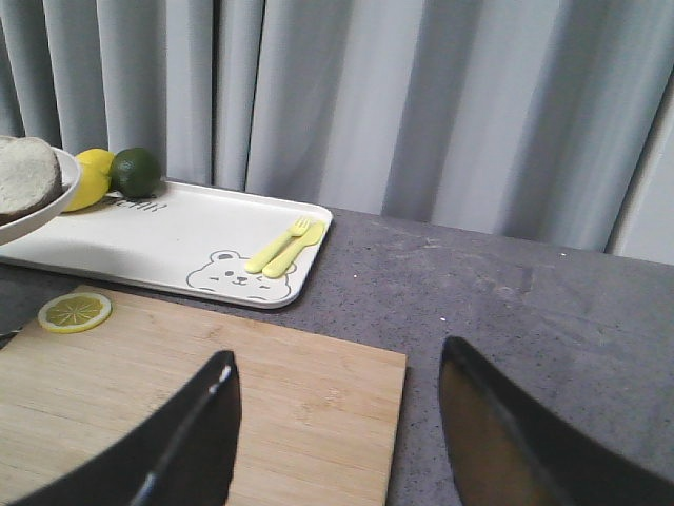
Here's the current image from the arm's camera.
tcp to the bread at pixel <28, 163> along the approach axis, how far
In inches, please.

Looks like 12.9 inches.

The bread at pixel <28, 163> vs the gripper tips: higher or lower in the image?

The bread at pixel <28, 163> is higher in the image.

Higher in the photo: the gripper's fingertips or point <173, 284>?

Point <173, 284> is higher in the photo.

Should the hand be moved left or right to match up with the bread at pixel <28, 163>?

Looks like left.

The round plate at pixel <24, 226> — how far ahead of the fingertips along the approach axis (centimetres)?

About 27.6 centimetres along the axis.

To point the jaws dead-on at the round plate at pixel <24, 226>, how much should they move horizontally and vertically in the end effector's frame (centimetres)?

Shift 23.9 centimetres left and 5.8 centimetres down.

